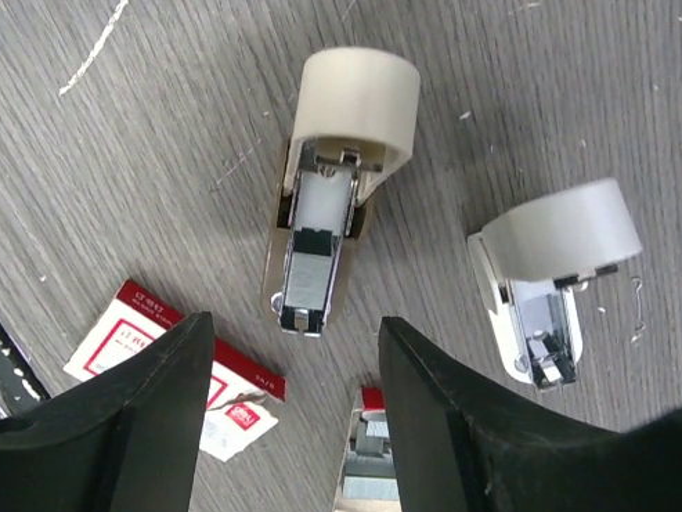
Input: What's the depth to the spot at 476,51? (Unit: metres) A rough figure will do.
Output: Roughly 0.15 metres
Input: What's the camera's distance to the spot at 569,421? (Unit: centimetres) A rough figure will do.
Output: Roughly 8 centimetres
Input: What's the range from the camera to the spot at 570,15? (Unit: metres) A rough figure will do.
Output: Roughly 0.15 metres
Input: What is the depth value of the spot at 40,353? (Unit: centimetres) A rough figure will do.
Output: Roughly 19 centimetres
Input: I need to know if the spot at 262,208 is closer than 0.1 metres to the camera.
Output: No
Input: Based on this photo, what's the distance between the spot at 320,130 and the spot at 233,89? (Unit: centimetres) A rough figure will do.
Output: Roughly 7 centimetres
